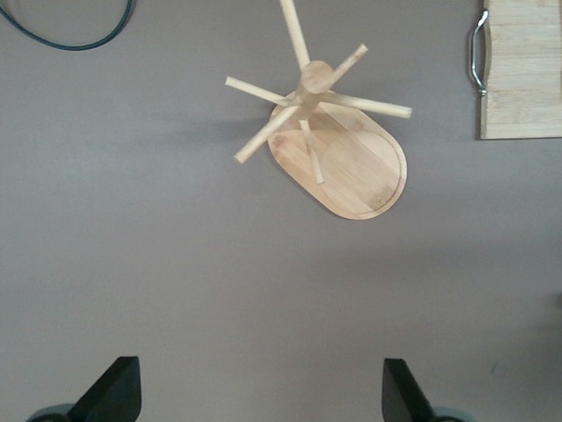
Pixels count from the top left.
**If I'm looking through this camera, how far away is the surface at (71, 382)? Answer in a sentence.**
The surface at (71, 382) lies at roughly 63.0 cm from the camera.

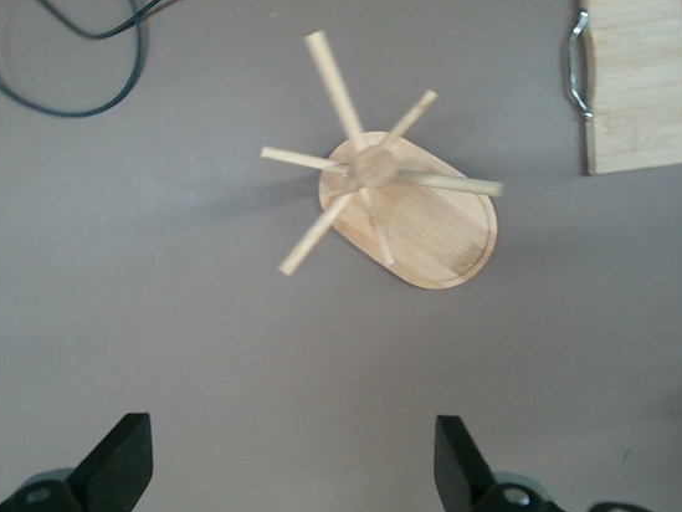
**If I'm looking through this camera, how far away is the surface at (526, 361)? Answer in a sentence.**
The surface at (526, 361) lies at roughly 60.1 cm from the camera.

